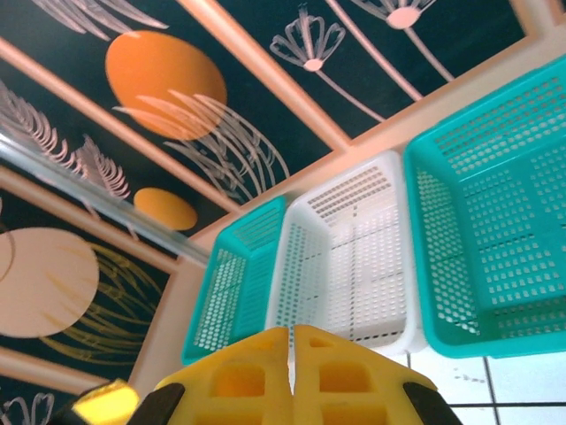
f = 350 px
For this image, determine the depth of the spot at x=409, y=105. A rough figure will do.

That's 61 cm.

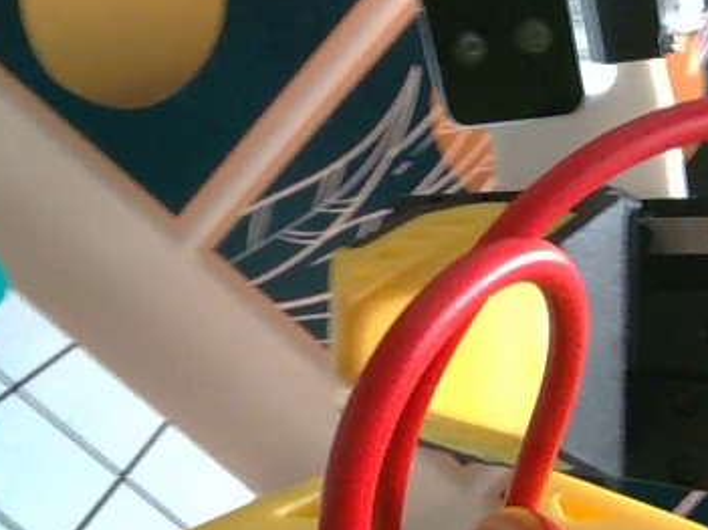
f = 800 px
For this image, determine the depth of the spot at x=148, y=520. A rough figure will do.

That's 59 cm.

